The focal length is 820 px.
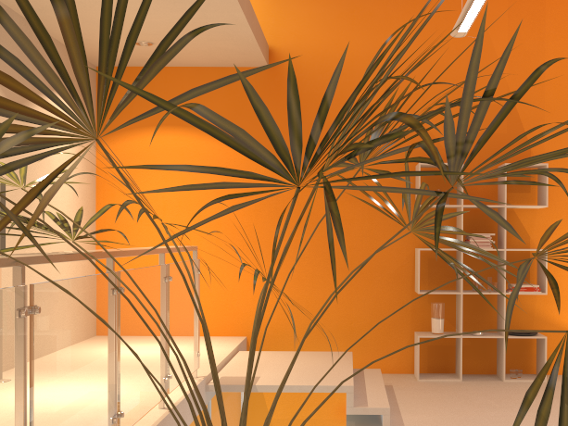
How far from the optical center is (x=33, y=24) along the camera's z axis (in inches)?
76.4

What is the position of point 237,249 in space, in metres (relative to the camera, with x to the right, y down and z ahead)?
(-0.44, 0.35, 7.97)

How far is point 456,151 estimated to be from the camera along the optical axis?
209 cm

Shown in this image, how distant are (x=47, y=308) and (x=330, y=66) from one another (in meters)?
5.57

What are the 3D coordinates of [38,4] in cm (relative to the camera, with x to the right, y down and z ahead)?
(-172, -147, 600)

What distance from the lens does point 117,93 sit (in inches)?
319

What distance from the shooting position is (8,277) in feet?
19.8

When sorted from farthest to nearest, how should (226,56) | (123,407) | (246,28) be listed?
(226,56)
(246,28)
(123,407)

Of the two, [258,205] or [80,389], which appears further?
[258,205]

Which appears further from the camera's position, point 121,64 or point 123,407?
point 123,407

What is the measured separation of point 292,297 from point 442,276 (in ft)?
4.79

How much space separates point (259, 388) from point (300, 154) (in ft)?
13.1

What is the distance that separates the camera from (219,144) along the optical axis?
8.01m

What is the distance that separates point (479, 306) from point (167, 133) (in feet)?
11.3

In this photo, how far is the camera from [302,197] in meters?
7.93

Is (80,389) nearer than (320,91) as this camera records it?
Yes

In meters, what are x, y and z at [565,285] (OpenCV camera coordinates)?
(2.71, 0.70, 7.71)

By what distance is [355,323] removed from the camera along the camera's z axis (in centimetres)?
786

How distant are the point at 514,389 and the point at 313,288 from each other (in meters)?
2.11

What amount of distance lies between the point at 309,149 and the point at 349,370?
4570 millimetres

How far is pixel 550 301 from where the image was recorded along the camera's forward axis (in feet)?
25.3

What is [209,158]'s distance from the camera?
801 cm

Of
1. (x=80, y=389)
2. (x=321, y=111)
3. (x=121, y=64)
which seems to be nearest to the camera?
(x=321, y=111)
